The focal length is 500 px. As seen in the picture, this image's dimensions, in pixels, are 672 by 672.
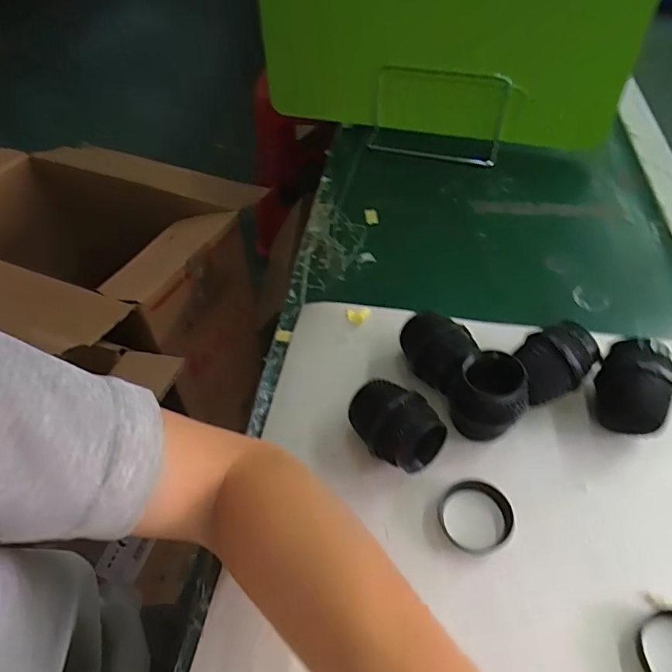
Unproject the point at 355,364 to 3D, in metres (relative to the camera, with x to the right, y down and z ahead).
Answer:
(0.016, 0.022, 0.393)

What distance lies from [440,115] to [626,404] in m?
0.426

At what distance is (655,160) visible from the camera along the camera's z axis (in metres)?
0.572

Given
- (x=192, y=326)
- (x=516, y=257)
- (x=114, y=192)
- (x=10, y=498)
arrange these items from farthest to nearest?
1. (x=114, y=192)
2. (x=192, y=326)
3. (x=516, y=257)
4. (x=10, y=498)

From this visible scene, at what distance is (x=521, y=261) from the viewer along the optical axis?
0.460 metres

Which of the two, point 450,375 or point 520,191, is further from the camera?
point 520,191

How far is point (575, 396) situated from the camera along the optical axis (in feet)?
1.159

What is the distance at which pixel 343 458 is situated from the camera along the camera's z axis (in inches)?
13.56

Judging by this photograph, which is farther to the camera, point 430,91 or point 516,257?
point 430,91

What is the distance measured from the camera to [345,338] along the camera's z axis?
408mm

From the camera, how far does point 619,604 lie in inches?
11.01

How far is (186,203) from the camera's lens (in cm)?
94.6

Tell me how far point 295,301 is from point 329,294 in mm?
31

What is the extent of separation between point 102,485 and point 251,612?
13.0cm

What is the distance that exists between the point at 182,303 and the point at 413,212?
0.442 meters

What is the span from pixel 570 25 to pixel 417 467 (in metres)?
0.392

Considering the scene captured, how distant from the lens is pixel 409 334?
36.3 cm

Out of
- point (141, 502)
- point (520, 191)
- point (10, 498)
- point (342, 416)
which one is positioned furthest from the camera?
point (520, 191)

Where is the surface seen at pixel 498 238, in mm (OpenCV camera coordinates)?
(158, -95, 485)

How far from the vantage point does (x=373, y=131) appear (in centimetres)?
63.6

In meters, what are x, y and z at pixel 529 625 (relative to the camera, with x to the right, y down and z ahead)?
(0.106, 0.159, 0.275)

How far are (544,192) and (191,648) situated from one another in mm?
499

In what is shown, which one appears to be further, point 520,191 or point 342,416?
point 520,191
